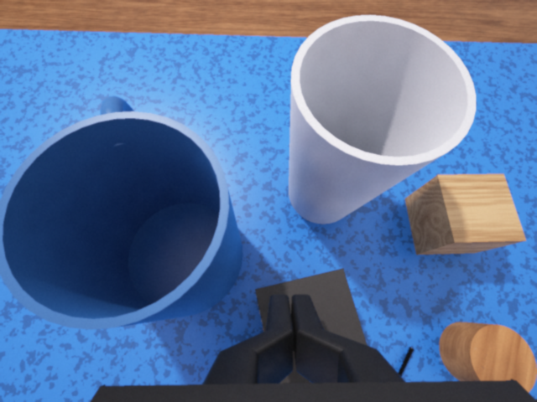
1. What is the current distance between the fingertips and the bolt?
10.2cm.
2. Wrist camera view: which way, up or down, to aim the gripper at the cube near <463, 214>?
Up.
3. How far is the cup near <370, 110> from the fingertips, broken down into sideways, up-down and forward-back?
Right by 4.8cm, up by 8.9cm, forward by 5.7cm.
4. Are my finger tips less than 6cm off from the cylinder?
No.
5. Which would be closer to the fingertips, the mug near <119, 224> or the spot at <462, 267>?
The mug near <119, 224>.
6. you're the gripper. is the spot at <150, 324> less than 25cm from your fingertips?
Yes.
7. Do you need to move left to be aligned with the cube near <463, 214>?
No.
